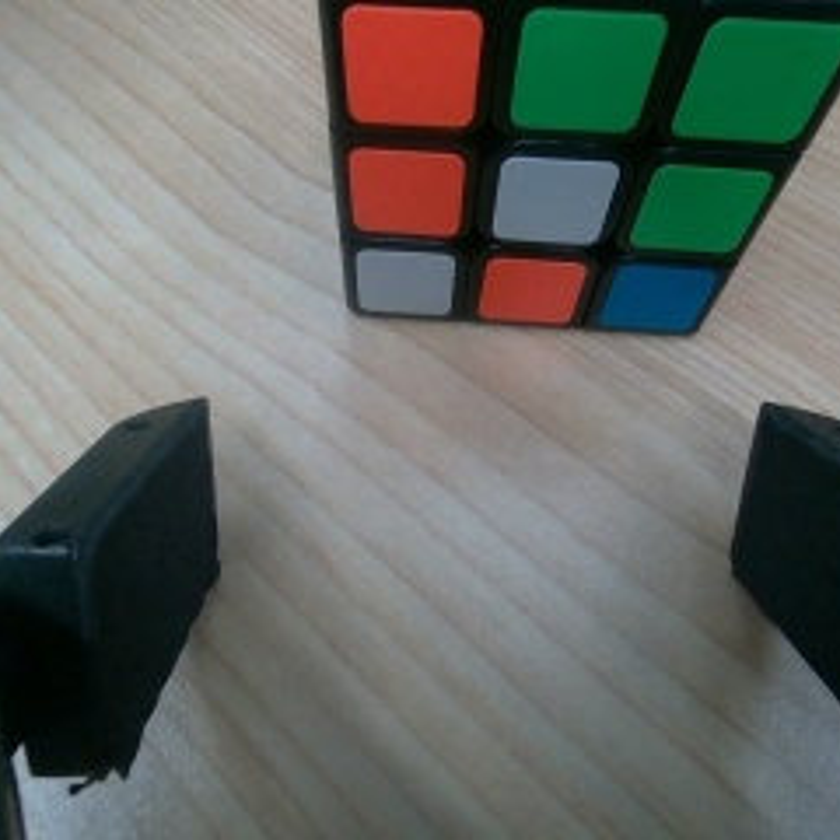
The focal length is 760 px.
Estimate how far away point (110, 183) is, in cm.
13.7
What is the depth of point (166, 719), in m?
0.094
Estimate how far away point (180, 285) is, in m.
0.126
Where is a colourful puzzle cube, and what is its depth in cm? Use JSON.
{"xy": [568, 134], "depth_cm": 8.7}
